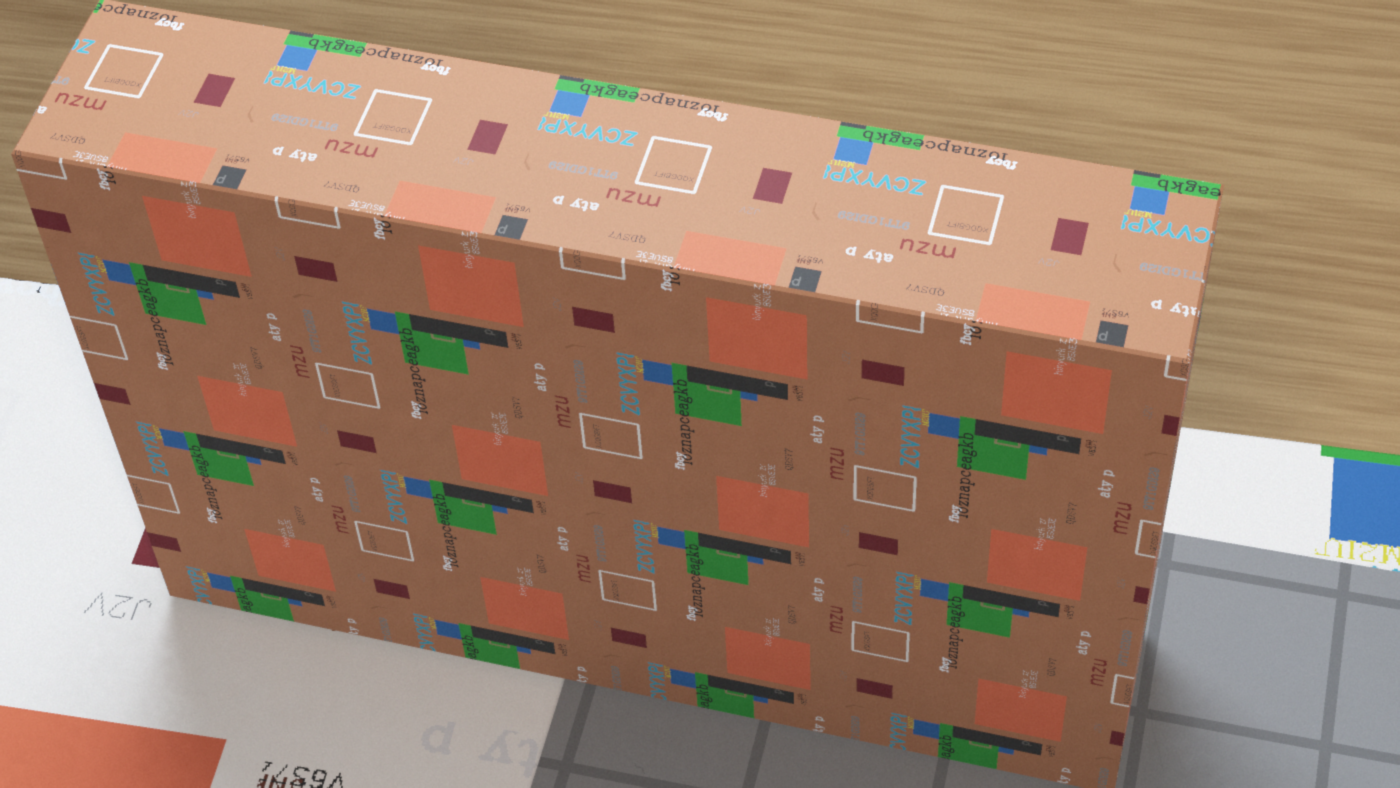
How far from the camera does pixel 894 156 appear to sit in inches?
24.72

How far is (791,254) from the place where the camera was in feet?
2.00

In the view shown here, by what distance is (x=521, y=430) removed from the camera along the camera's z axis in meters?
0.68

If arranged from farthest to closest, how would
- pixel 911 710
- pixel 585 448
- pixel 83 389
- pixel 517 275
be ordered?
pixel 83 389 > pixel 911 710 > pixel 585 448 > pixel 517 275

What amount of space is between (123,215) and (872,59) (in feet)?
4.19

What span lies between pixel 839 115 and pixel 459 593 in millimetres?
1141

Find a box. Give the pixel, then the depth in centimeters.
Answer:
[631,379], 64.7 centimeters

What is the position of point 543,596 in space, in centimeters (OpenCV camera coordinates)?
(-4.4, 5.7, 73.9)

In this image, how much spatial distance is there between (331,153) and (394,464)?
10.4cm

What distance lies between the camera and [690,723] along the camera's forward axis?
76.2 centimetres

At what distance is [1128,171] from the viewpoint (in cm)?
62.2

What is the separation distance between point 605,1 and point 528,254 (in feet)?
4.38

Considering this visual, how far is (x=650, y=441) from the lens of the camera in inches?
26.20

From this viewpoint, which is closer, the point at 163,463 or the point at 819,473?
the point at 819,473

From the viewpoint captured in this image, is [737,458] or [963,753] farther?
[963,753]

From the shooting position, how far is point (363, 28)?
1.92 metres

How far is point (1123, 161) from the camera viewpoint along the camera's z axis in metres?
1.81

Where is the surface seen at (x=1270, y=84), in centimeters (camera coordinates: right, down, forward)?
(40.1, -21.8, 185.2)
